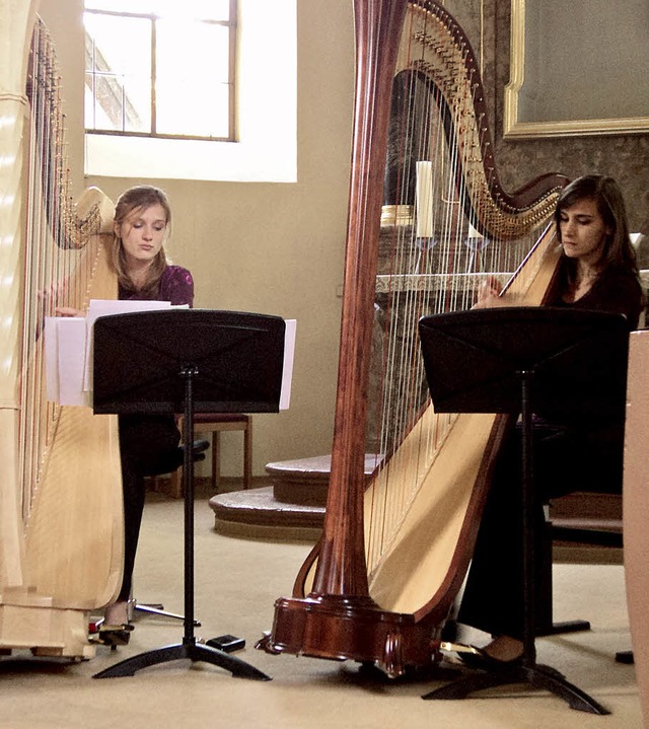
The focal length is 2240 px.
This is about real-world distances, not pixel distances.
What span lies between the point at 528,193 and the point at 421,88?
2.84ft

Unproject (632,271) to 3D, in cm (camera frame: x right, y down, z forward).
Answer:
(83, -25, 606)

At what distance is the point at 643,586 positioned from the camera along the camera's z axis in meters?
3.07

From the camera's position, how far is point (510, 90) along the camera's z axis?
1278cm

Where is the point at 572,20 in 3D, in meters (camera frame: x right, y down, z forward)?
(1.41, -1.96, 12.75)

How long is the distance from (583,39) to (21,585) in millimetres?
8551

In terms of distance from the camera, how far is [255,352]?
514 centimetres

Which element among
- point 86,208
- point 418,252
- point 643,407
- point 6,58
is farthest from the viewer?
point 418,252

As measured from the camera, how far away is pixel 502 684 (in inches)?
201

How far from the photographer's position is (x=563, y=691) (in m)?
4.93

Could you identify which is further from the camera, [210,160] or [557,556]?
[210,160]

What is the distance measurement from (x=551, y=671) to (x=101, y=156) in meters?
9.09

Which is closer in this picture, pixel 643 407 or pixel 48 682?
pixel 643 407

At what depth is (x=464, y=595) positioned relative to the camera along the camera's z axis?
5.75 meters

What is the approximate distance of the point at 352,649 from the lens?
4887 millimetres

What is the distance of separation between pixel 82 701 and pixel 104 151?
9.15 metres

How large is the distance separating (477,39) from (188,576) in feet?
26.5

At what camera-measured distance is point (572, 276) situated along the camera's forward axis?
6344mm

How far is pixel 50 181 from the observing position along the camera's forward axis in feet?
18.1

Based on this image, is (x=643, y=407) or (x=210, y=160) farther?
(x=210, y=160)

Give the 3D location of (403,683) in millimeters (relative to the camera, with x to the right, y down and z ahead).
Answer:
(185, 750, 5254)

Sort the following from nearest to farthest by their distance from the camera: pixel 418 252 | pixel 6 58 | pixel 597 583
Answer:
pixel 6 58 < pixel 597 583 < pixel 418 252

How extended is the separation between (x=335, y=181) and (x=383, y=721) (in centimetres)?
958
